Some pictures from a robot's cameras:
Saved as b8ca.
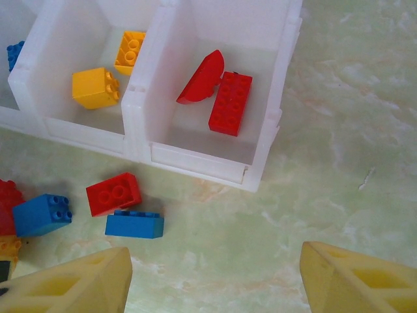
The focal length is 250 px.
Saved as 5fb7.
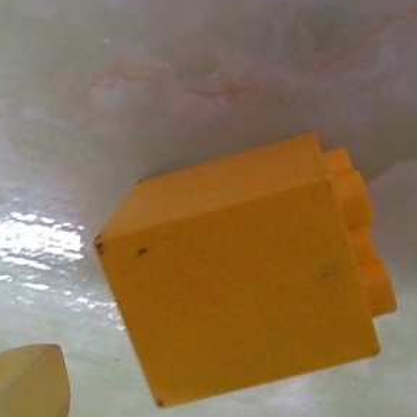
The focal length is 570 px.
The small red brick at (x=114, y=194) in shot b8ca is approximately 32mm in width.
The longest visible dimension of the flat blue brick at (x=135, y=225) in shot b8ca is 55mm.
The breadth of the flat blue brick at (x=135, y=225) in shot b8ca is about 25mm.
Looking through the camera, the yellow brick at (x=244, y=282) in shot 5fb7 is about 88mm away.
